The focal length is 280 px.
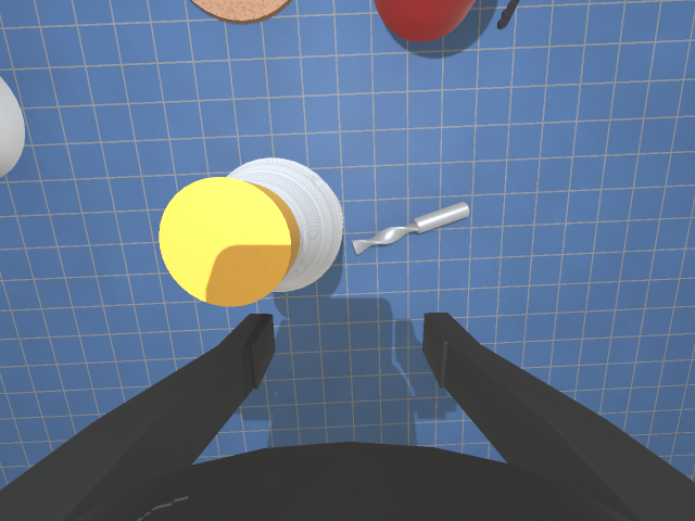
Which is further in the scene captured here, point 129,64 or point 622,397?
point 622,397

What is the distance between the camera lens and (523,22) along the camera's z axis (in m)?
0.197

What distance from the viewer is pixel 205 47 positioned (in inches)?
7.76

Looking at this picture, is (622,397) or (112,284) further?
(622,397)

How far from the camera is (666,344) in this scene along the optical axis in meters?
0.247

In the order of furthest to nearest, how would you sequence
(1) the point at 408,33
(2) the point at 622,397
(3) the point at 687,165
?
1. (2) the point at 622,397
2. (3) the point at 687,165
3. (1) the point at 408,33

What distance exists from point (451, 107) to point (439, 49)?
0.040 metres

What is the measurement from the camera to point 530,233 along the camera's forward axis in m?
0.226

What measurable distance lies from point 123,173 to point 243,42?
132 mm

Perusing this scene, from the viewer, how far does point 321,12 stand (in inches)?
7.64

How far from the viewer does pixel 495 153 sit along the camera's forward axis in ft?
0.701

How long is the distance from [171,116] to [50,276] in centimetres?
16.4

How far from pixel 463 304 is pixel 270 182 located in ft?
0.668

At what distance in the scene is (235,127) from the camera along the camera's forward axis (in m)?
0.207

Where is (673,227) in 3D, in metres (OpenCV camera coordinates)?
(0.265, -0.027, 0.227)

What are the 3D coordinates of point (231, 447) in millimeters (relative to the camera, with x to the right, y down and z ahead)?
(-108, 175, 261)

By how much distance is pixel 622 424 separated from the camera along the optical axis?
0.262m

